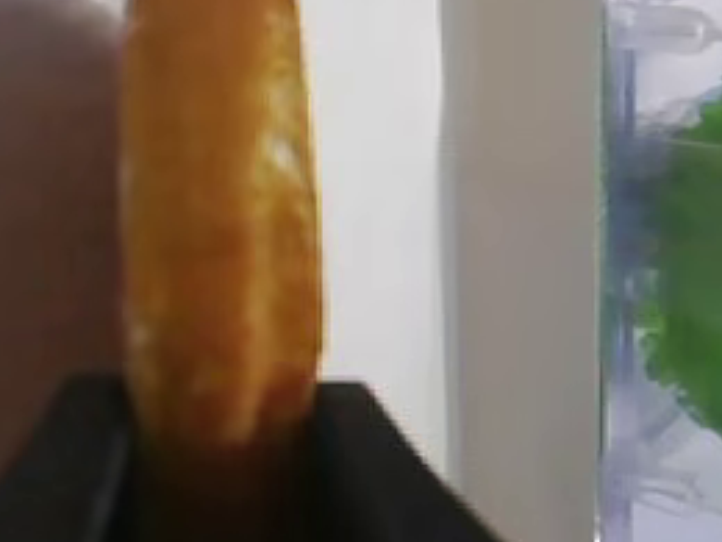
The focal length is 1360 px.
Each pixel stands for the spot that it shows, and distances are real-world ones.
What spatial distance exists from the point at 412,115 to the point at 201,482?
5.10 inches

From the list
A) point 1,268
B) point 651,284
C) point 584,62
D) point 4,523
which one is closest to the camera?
point 4,523

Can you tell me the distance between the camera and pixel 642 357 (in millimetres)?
316

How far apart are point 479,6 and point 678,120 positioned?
83 mm

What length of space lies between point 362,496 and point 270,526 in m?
0.017

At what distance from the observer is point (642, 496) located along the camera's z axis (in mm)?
331

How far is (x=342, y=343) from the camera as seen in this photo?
0.226m

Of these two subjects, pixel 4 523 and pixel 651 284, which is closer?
pixel 4 523

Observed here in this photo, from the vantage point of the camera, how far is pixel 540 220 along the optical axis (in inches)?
9.57

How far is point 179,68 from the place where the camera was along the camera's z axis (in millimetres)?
115

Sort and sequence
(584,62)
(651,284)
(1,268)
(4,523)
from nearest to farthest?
(4,523), (1,268), (584,62), (651,284)

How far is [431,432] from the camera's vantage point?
0.255 meters

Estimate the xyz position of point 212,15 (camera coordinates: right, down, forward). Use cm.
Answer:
(-1.3, -2.2, 11.8)

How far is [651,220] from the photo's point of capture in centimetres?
29.9

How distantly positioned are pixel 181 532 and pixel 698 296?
0.209m

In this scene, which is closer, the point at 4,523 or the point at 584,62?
the point at 4,523

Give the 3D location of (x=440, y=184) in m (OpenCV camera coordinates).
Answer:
(0.014, -0.015, 0.240)

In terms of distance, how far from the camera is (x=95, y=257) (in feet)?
0.580

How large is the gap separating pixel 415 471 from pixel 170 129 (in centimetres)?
3.5

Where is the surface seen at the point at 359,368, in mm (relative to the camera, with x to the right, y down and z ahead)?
(0, 16, 231)

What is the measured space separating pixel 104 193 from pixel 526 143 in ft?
0.292

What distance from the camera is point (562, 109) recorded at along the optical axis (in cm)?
23.5

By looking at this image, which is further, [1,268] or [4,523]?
[1,268]
